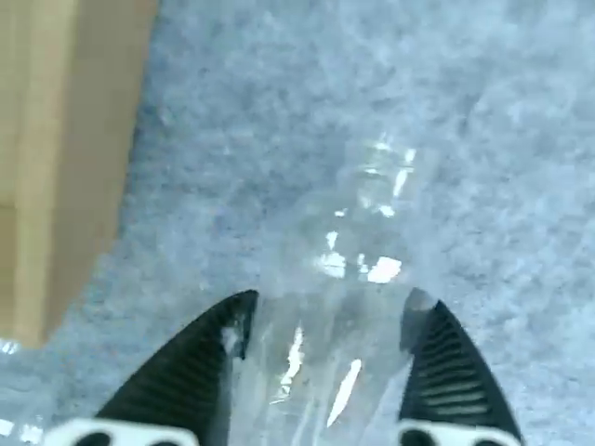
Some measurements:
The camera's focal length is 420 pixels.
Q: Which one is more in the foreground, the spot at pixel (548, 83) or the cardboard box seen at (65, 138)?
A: The cardboard box seen at (65, 138), by the look of it.
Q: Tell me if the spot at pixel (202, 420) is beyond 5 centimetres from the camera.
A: yes
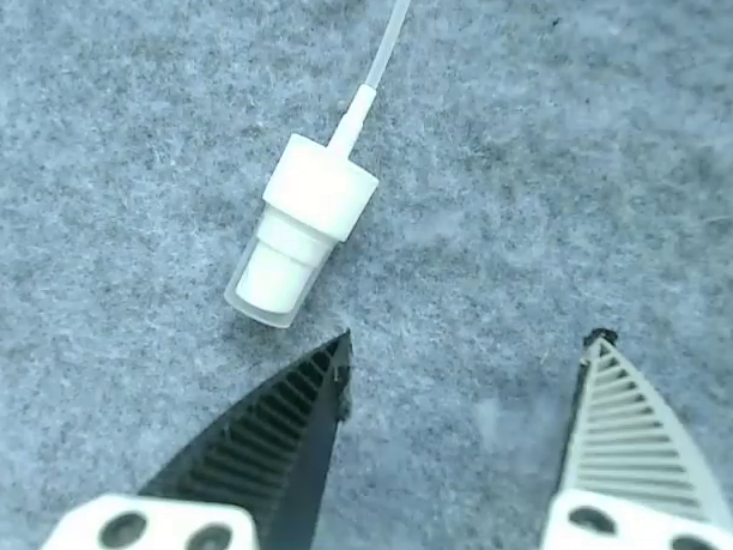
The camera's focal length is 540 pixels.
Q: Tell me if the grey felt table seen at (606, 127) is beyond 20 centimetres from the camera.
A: no
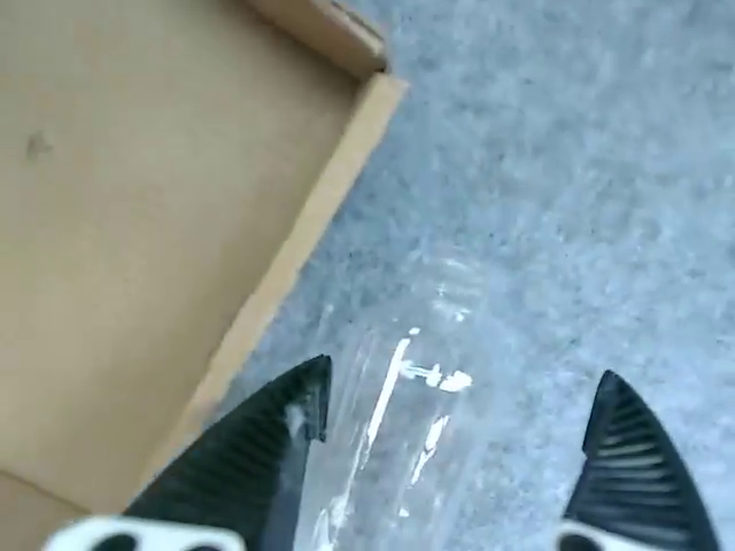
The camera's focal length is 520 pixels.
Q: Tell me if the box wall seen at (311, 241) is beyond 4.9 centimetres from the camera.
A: yes
